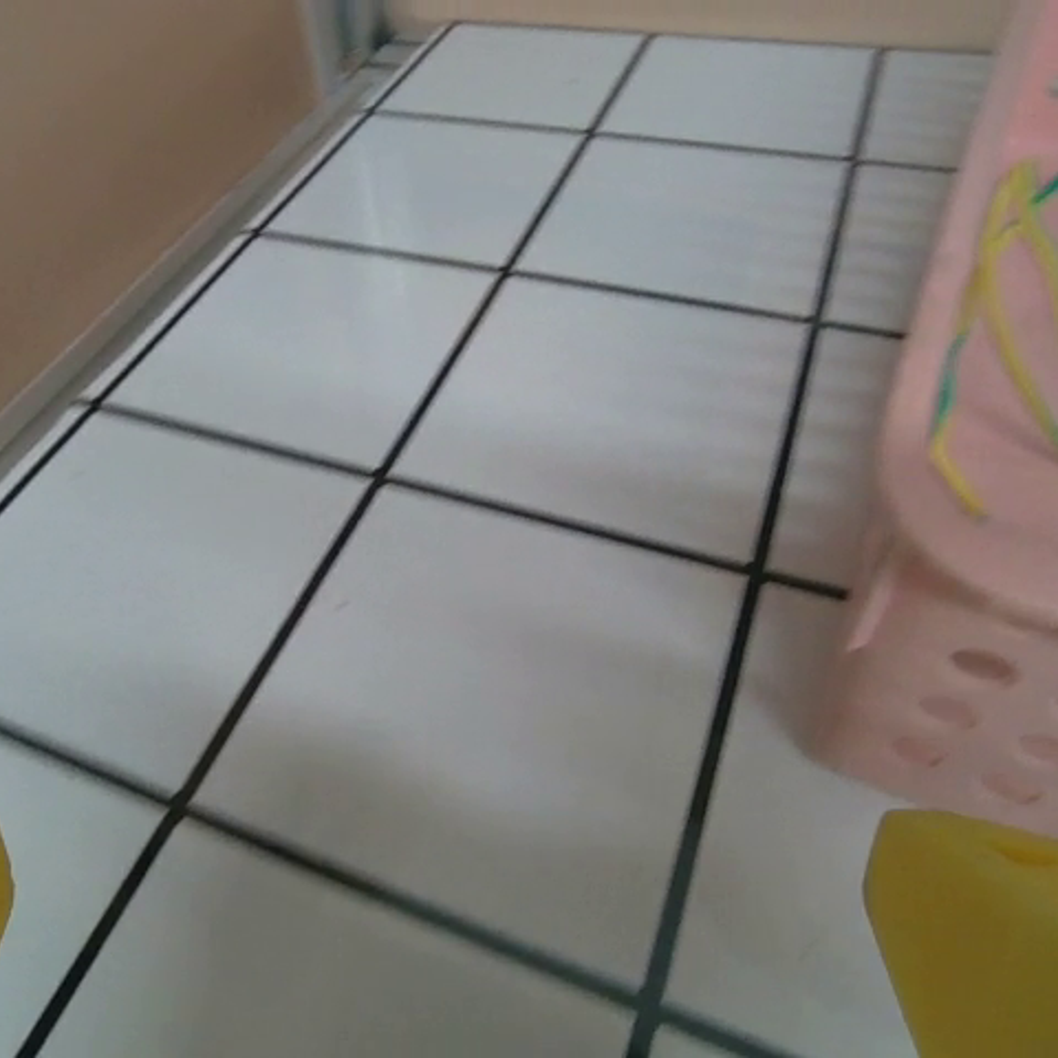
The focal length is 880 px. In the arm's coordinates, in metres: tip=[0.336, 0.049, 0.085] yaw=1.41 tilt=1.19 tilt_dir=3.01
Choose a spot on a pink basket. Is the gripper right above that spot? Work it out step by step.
Pink basket: pixel (1023, 664)
Going straight down, the gripper lands at: (468, 1022)
Offset right in the image ≈ 0.079 m
Offset up in the image ≈ 0.027 m
Image right, in the arm's axes = (cos(yaw), sin(yaw)) = (cos(1.41), sin(1.41)) = (0.160, 0.987)
Image up, in the arm's axes = (-sin(yaw), cos(yaw)) = (-0.987, 0.160)
Move = offset right × image right + offset up × image up = 0.079 × (0.160, 0.987) + 0.027 × (-0.987, 0.160) = (-0.014, 0.082) m
New position = tip + move = (0.336, 0.049) + (-0.014, 0.082) = (0.322, 0.131) m
Length of the move = √((-0.014)² + 0.082²) = 0.083 m
Lined up (within 0.02 m)? 0.083 ≥ 0.02, so no
